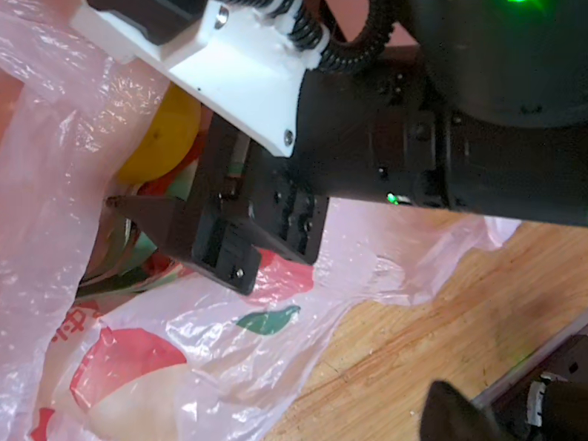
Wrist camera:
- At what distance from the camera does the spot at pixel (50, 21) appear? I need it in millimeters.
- 171 millimeters
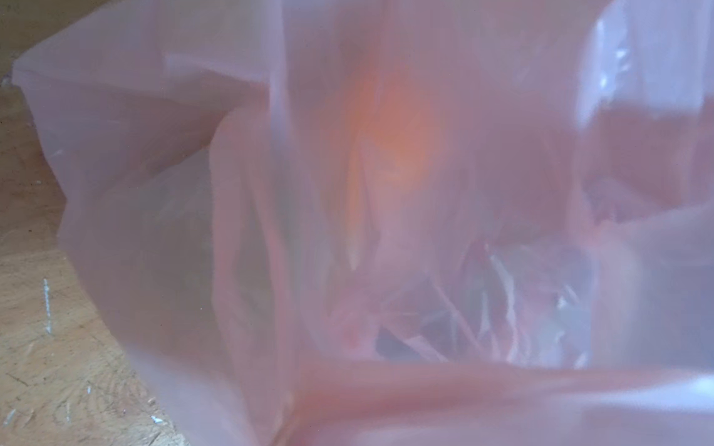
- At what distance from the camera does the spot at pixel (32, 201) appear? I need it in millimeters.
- 196 millimeters
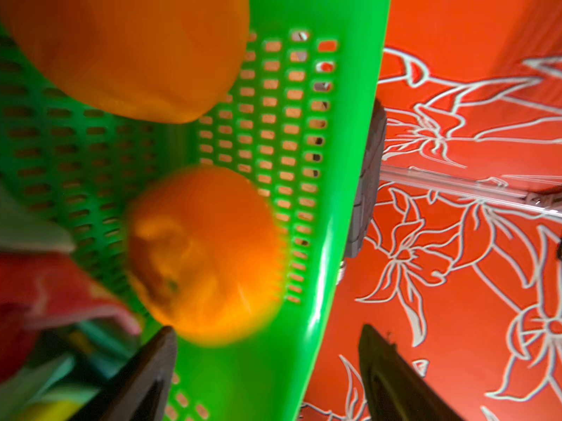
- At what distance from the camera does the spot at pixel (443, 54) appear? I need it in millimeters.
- 240 millimeters
